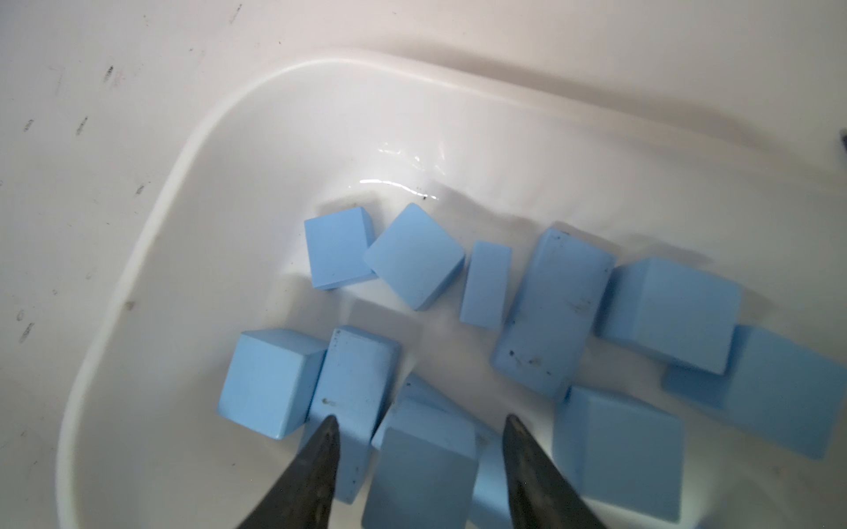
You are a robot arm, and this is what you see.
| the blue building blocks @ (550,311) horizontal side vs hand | Right |
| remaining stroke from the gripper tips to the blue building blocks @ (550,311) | 3.7 cm |
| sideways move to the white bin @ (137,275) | Left: 8.8 cm |
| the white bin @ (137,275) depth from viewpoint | 9.1 cm |
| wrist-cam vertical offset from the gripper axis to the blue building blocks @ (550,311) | Up: 1.7 cm |
